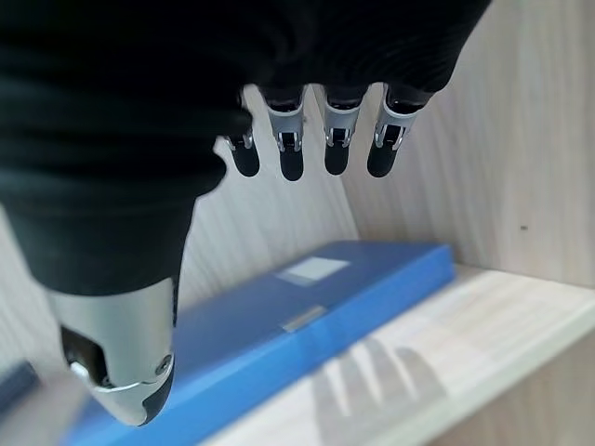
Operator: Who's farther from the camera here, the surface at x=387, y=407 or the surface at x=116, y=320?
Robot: The surface at x=387, y=407.
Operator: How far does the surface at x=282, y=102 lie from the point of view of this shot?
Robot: Approximately 13 cm.
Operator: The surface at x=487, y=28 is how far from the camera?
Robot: Approximately 22 cm.
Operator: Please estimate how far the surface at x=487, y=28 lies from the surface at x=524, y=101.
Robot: Approximately 6 cm.
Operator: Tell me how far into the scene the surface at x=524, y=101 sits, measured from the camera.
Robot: Approximately 22 cm.
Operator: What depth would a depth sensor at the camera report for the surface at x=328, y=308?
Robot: Approximately 23 cm.
